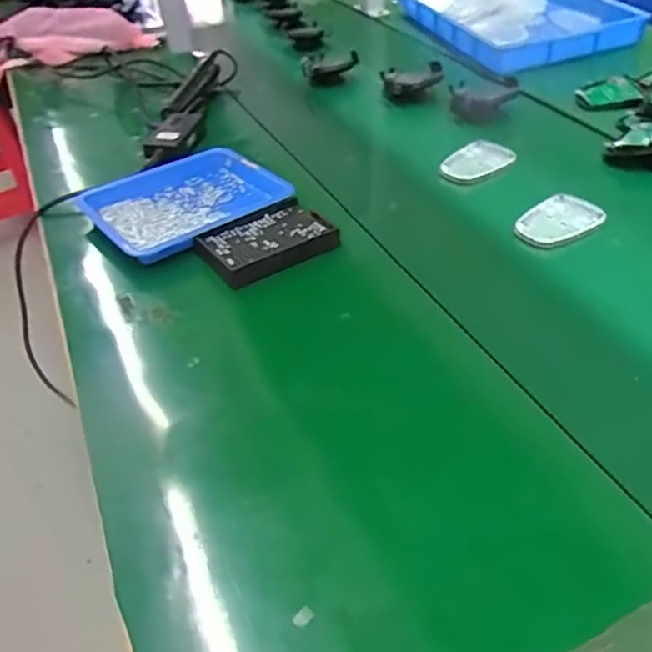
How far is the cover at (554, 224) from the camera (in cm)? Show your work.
Opposite edges: (522, 240), (594, 204)
Real span ≈ 9.3 cm
Span in the image = √((594 - 522)² + (240 - 204)²) = 80 px
Focal length ≈ 610 px
Distance from the camera = focal length · real span / span in the image = 610 · 9.3 / 80 = 70.9 cm
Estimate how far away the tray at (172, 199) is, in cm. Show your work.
Opposite edges: (102, 234), (273, 172)
Real span ≈ 21.8 cm
Span in the image = √((273 - 102)² + (234 - 172)²) = 182 px
Distance from the camera = focal length · real span / span in the image = 610 · 21.8 / 182 = 73.1 cm
